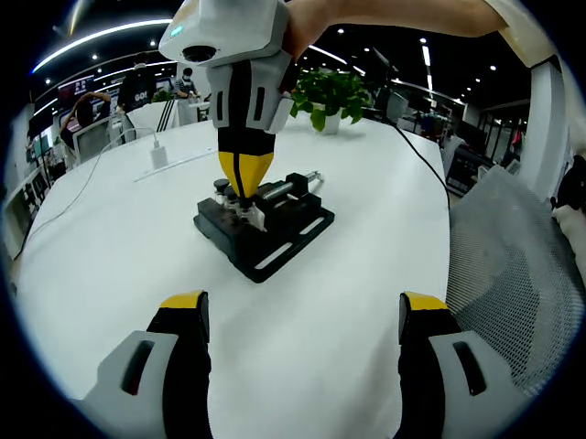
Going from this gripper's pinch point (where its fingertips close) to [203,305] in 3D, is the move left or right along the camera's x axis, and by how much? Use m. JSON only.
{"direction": "left", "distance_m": 0.057}

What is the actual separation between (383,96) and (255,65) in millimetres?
2020

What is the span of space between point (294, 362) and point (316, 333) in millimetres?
33

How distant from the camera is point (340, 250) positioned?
225 mm

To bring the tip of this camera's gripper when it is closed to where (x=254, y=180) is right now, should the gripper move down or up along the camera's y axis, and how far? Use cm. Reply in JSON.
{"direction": "up", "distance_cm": 8.6}

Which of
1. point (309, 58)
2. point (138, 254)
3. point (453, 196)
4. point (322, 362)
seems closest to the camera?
point (322, 362)

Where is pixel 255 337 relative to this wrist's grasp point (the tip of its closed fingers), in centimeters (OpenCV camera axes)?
(-4.0, 4.2, 1.5)

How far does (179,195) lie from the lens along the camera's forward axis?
288mm

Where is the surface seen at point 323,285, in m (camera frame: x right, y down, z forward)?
(0.023, 0.072, 0.181)

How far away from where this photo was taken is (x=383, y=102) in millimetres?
1603

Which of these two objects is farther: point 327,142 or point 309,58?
point 309,58

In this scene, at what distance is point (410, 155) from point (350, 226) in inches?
24.94

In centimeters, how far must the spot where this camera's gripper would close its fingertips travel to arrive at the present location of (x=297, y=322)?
4.7

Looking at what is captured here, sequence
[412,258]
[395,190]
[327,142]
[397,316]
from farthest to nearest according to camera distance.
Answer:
[327,142], [395,190], [412,258], [397,316]

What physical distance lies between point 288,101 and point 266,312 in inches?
6.73

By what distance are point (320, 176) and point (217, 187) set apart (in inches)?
8.28

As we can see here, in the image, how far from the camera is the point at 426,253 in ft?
0.745

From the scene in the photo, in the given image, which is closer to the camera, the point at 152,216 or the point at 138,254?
the point at 138,254

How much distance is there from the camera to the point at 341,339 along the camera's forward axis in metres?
0.135

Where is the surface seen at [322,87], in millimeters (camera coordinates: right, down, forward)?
(85, -483, 627)

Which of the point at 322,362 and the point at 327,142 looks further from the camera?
the point at 327,142

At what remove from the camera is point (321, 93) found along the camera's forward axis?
63.4cm

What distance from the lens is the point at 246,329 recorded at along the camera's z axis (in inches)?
5.32

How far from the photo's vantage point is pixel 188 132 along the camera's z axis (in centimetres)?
70.5

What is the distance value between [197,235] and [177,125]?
39.68 inches

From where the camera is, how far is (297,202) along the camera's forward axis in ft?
0.836

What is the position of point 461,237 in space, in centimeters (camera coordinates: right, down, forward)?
(28.5, 4.3, 25.6)
